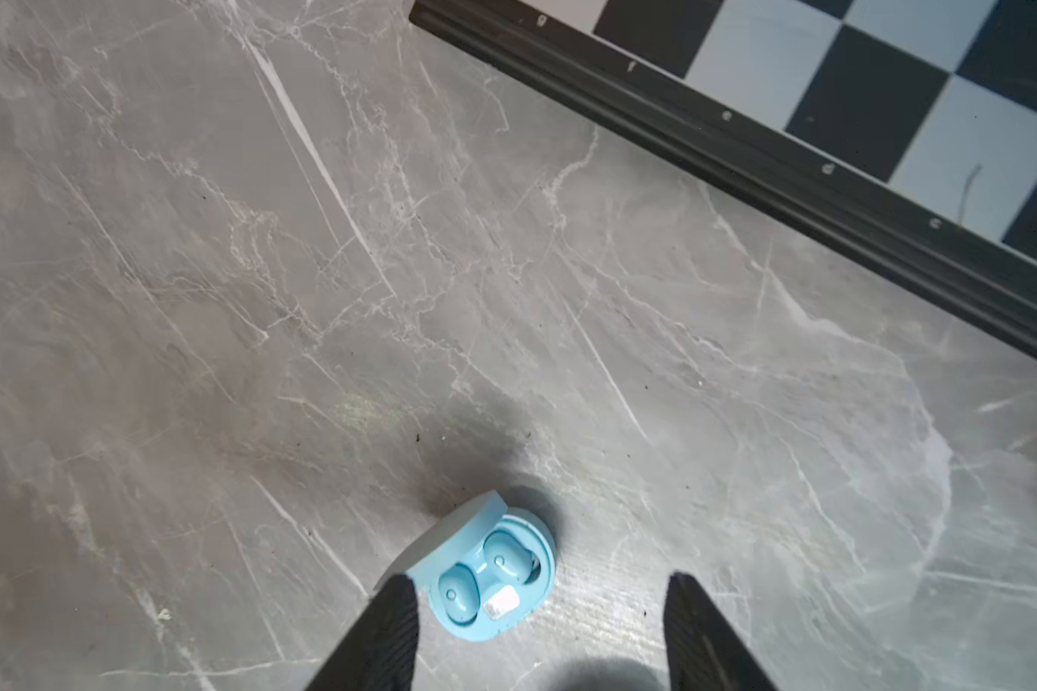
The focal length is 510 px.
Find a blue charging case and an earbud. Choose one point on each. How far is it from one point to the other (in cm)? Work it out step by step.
Blue charging case: at (468, 548), depth ≈ 18.0 cm
Earbud: at (513, 561), depth ≈ 20.4 cm
Gap across the image ≈ 2.1 cm
Depth gap = 20.4 - 18.0 = 2.4 cm
Straight-line distance = sqrt(gap across the image^2 + depth gap^2) = sqrt(2.1^2 + 2.4^2) = 3.2 cm
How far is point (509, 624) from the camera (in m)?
0.212
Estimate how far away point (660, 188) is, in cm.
20.9
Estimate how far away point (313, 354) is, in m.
0.242
